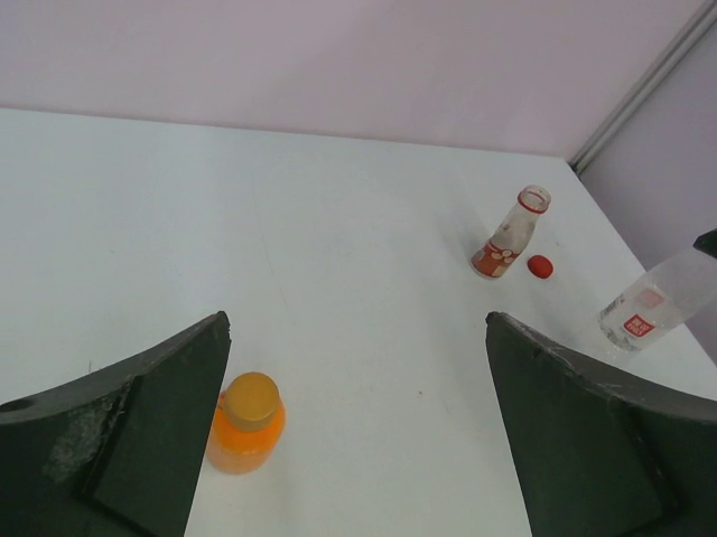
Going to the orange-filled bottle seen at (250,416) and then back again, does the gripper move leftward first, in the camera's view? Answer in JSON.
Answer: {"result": "yes"}
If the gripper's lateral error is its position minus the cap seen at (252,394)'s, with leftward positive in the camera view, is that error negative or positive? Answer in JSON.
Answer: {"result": "negative"}
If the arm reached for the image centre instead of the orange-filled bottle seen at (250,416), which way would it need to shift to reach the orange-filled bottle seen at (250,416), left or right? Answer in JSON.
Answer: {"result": "left"}
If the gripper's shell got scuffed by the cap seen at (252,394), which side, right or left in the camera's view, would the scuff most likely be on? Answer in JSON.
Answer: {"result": "left"}
